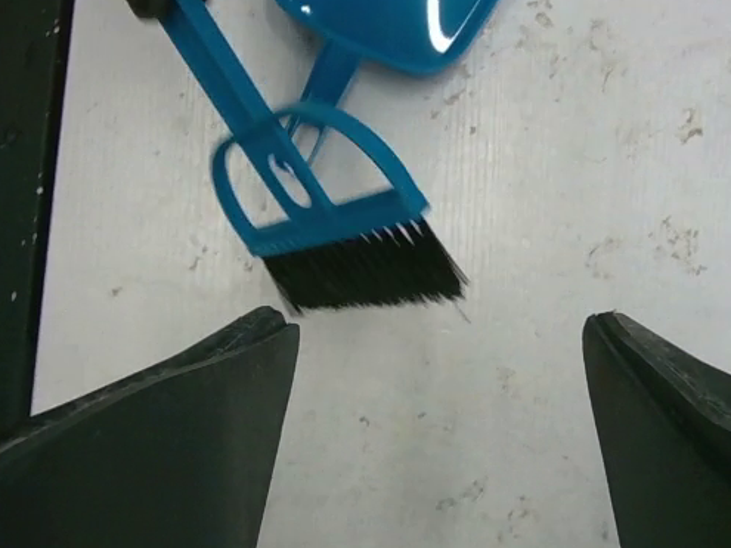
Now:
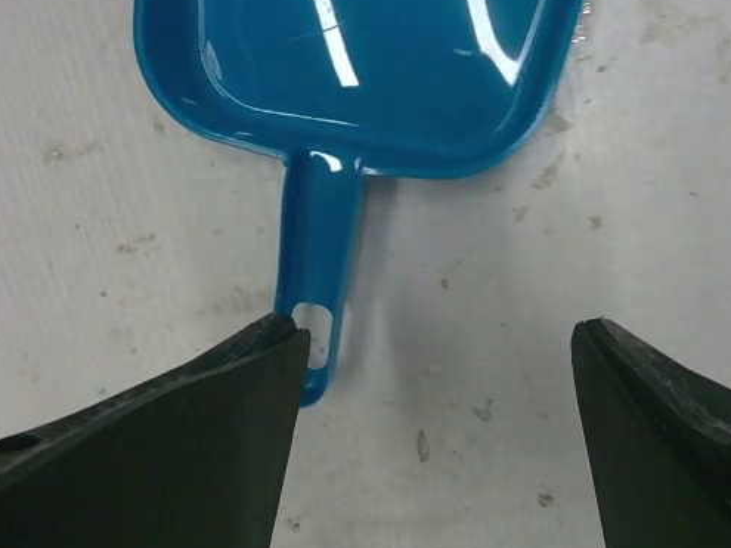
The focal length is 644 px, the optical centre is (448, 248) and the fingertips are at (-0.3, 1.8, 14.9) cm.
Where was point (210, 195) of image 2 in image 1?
[270, 57]
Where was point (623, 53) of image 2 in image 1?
[505, 49]
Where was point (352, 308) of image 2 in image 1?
[334, 131]
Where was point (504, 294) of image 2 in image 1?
[416, 155]
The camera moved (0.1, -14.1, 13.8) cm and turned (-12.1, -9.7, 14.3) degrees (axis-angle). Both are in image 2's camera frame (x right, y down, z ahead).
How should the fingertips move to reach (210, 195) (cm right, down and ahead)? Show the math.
In image 1: (270, 57)
Lens distortion: small
Without the rotation = (270, 57) rotated by (12.1, 9.7, -14.3) degrees = (313, -50)
Parallax in y = -50 - 195 = -245 px
Pixels from centre = -50 - 248 = -298 px
Depth = (focal length × move down - pixels from centre × move ahead) / parallax = (644 × (-14.1) - (-298) × 13.8) / (-245) = (-9080.4 - (-4112.4)) / (-245) = -4968 / (-245) = 20.3 cm
Right of the camera = (x - centre x) × depth / focal length = (210 - 448) × 20.3 / 644 = -7.5 cm
Down from the camera = (y - centre y) × depth / focal length = (195 - 248) × 20.3 / 644 = -1.7 cm
From the fingertips = (right, down, depth) - fingertips = (-7.5, -1.7, 20.3) - (-0.3, 1.8, 14.9) = (-7.2, -3.5, 5.4) cm
Between the fingers? no
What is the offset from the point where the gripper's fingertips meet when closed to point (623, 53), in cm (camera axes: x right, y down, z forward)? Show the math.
In image 1: (505, 49)
Lens distortion: small
Without the rotation = (505, 49) rotated by (12.1, 9.7, -14.3) degrees = (552, -143)
Parallax in y = -143 - 53 = -196 px
Pixels from centre = -143 - 248 = -391 px
Depth = (focal length × move down - pixels from centre × move ahead) / parallax = (644 × (-14.1) - (-391) × 13.8) / (-196) = (-9080.4 - (-5395.8)) / (-196) = -3684.6 / (-196) = 18.8 cm
Right of the camera = (x - centre x) × depth / focal length = (623 - 448) × 18.8 / 644 = 5.1 cm
Down from the camera = (y - centre y) × depth / focal length = (53 - 248) × 18.8 / 644 = -5.7 cm
From the fingertips = (right, down, depth) - fingertips = (5.1, -5.7, 18.8) - (-0.3, 1.8, 14.9) = (5.4, -7.5, 3.9) cm
Between the fingers? no
